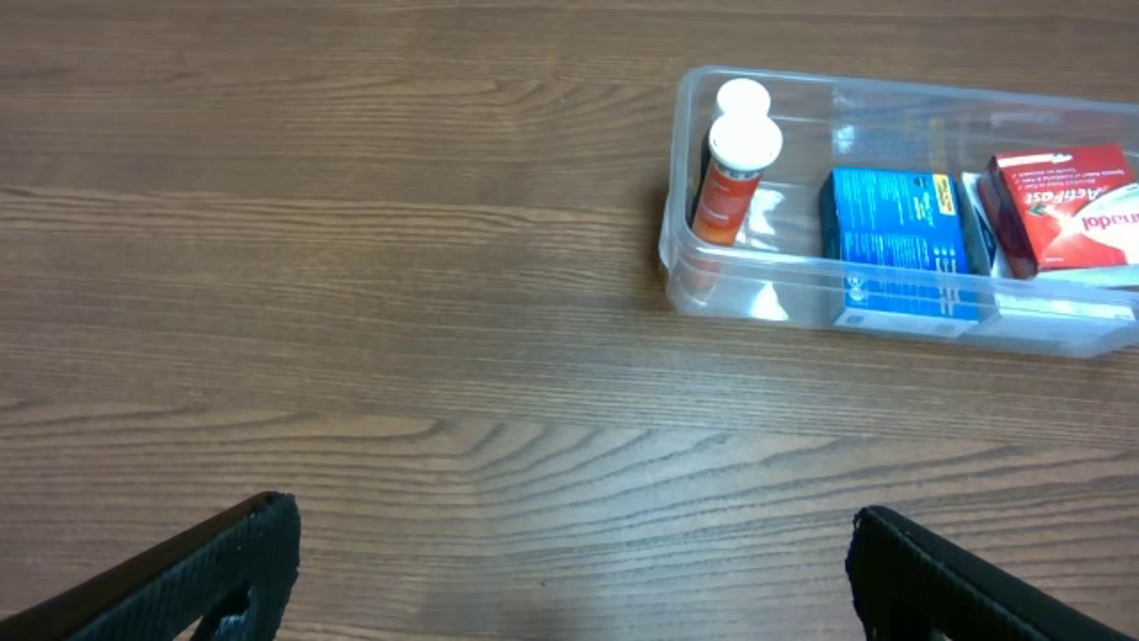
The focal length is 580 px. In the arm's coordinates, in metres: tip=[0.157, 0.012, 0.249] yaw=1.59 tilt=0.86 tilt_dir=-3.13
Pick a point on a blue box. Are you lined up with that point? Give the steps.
Blue box: at (892, 210)
Going straight down, the gripper lands at: (563, 557)
Gap right in the image ≈ 0.217 m
Gap up in the image ≈ 0.218 m
Image right, in the arm's axes = (cos(yaw), sin(yaw)) = (cos(1.59), sin(1.59)) = (-0.019, 1.000)
Image up, in the arm's axes = (-sin(yaw), cos(yaw)) = (-1.000, -0.019)
Move = gap right × image right + gap up × image up = 0.217 × (-0.019, 1.000) + 0.218 × (-1.000, -0.019) = (-0.222, 0.213) m
New position = tip + move = (0.157, 0.012) + (-0.222, 0.213) = (-0.065, 0.225) m
Distance to move = √((-0.222)² + 0.213²) = 0.308 m
Lined up (within 0.02 m)? 0.308 ≥ 0.02, so no
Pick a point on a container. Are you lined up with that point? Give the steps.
Container: at (860, 123)
Going straight down, the gripper lands at: (563, 557)
Gap right in the image ≈ 0.187 m
Gap up in the image ≈ 0.260 m
Image right, in the arm's axes = (cos(yaw), sin(yaw)) = (cos(1.59), sin(1.59)) = (-0.019, 1.000)
Image up, in the arm's axes = (-sin(yaw), cos(yaw)) = (-1.000, -0.019)
Move = gap right × image right + gap up × image up = 0.187 × (-0.019, 1.000) + 0.260 × (-1.000, -0.019) = (-0.264, 0.182) m
New position = tip + move = (0.157, 0.012) + (-0.264, 0.182) = (-0.107, 0.194) m
Distance to move = √((-0.264)² + 0.182²) = 0.321 m
Lined up (within 0.02 m)? 0.321 ≥ 0.02, so no
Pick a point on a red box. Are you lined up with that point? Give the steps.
Red box: at (1065, 207)
Going straight down, the gripper lands at: (563, 557)
Gap right in the image ≈ 0.294 m
Gap up in the image ≈ 0.193 m
Image right, in the arm's axes = (cos(yaw), sin(yaw)) = (cos(1.59), sin(1.59)) = (-0.019, 1.000)
Image up, in the arm's axes = (-sin(yaw), cos(yaw)) = (-1.000, -0.019)
Move = gap right × image right + gap up × image up = 0.294 × (-0.019, 1.000) + 0.193 × (-1.000, -0.019) = (-0.199, 0.290) m
New position = tip + move = (0.157, 0.012) + (-0.199, 0.290) = (-0.042, 0.302) m
Distance to move = √((-0.199)² + 0.290²) = 0.352 m
Lined up (within 0.02 m)? 0.352 ≥ 0.02, so no
